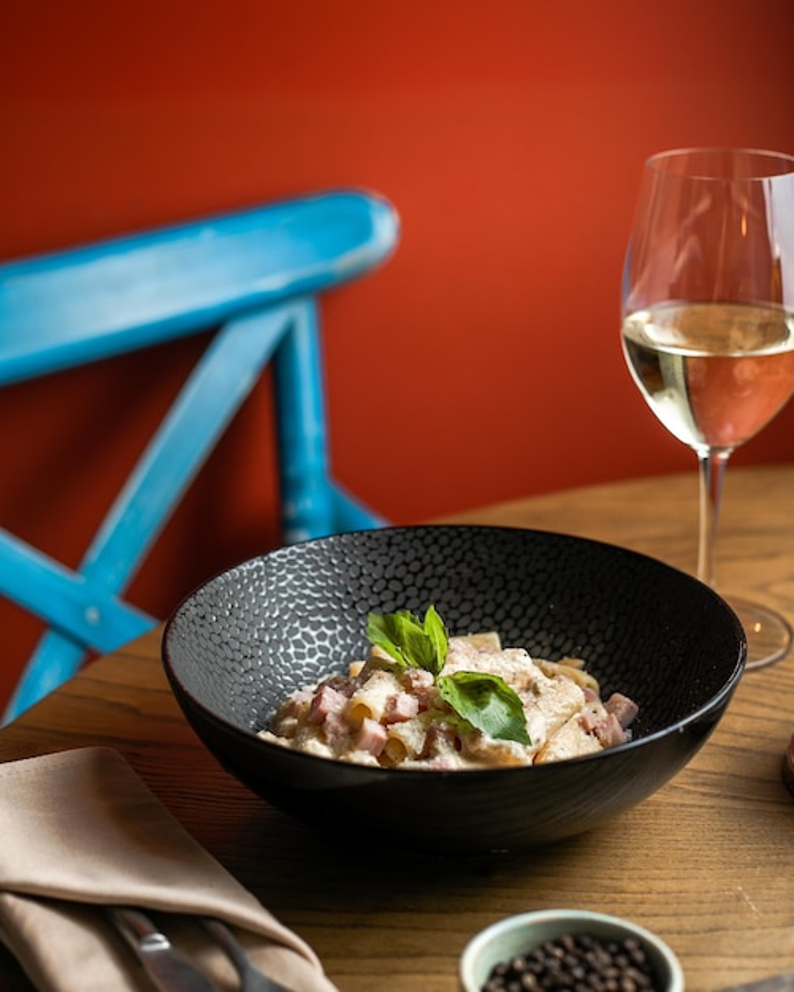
### Estimate the distance between the camera and the bowl rim @ (x=474, y=770). Answer in mm. Return JSON.
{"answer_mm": 744}

### Along its longest axis, how long is the creamy pasta? Answer in mm. Return JSON.
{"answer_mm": 144}

### Which is at less depth: the textured black bowl @ (x=473, y=593) or the small white bowl @ (x=550, y=929)? Return JSON.
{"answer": "small white bowl"}

